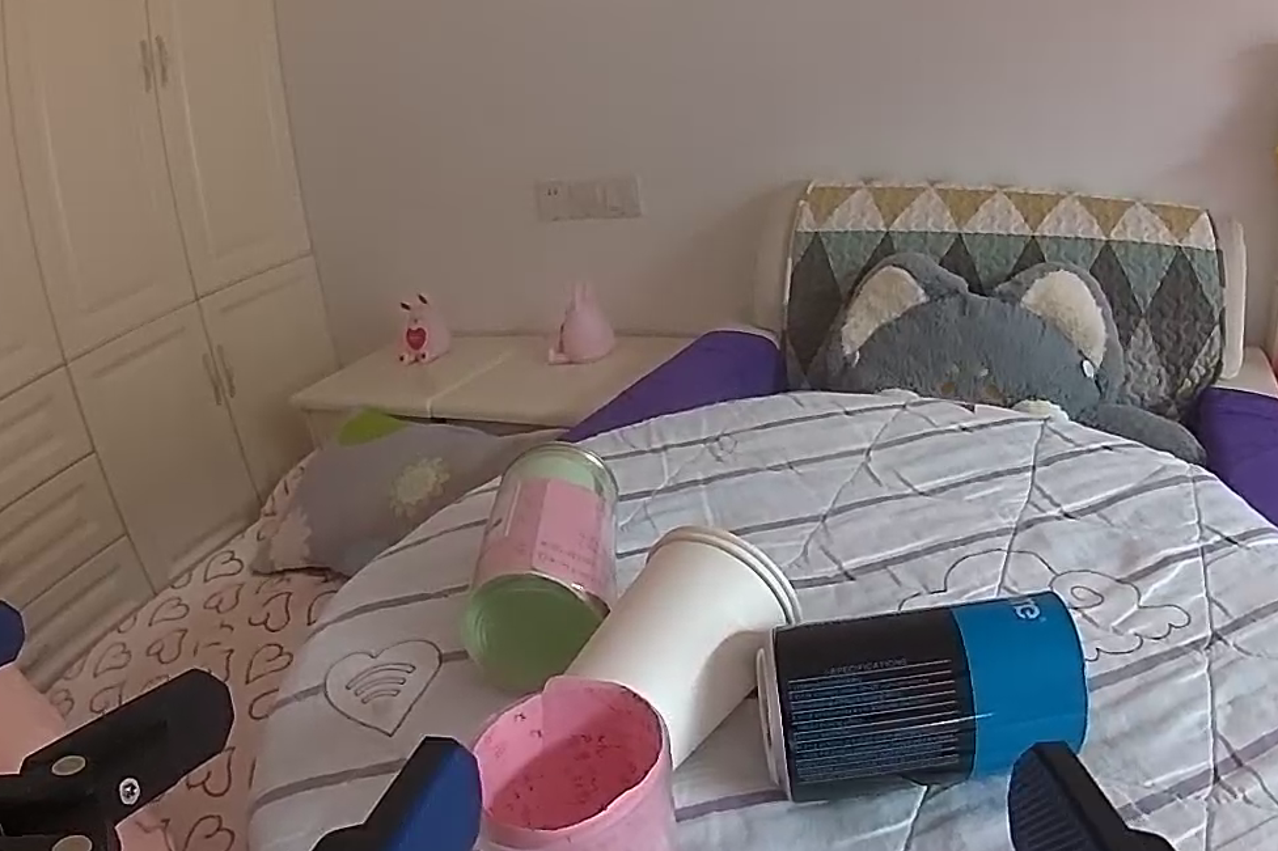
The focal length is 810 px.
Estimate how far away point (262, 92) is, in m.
1.603
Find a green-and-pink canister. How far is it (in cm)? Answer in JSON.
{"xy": [547, 568], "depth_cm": 32.8}
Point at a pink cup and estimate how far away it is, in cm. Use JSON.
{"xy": [583, 830], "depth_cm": 20.5}
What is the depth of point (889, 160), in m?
1.237
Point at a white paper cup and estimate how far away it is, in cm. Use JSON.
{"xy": [685, 647], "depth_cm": 29.3}
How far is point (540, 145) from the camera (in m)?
1.492
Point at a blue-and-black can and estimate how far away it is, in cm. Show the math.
Position in the image: (927, 686)
Endpoints: (911, 610), (937, 785)
Apparent size = sqrt((937 - 911)**2 + (785 - 610)**2) = 177 px
Actual size ~ 6.2 cm
Distance from the camera = focal length * actual size / apparent size = 810 * 6.2 / 177 = 28.4 cm
